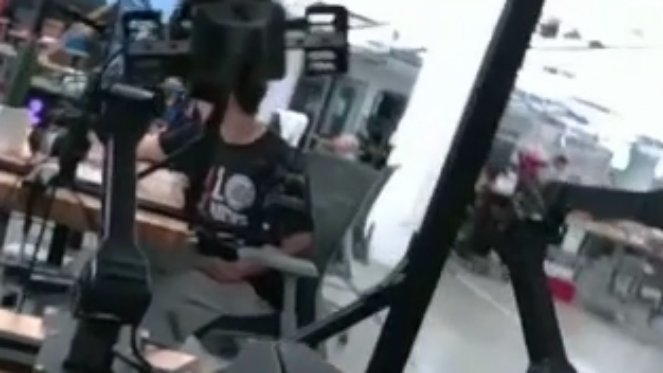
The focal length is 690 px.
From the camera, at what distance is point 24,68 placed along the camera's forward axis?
2.264m

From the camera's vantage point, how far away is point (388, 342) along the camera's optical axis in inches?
33.85

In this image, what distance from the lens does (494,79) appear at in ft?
2.619

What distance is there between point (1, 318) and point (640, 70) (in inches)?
192.74

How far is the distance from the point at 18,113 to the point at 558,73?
3923 mm

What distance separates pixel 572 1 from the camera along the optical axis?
4.974 meters

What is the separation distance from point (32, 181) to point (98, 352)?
3.676 ft

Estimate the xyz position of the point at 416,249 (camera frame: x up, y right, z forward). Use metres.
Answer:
(-0.076, 0.098, 0.839)

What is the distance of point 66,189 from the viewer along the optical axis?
5.815 feet

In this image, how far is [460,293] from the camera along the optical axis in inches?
221.89

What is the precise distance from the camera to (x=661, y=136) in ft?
16.540

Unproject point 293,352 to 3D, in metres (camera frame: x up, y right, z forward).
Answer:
(-0.025, -0.006, 0.100)

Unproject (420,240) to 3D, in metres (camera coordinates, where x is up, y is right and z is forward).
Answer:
(-0.066, 0.102, 0.837)

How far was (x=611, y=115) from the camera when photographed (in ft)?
16.594

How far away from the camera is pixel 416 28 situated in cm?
519.5
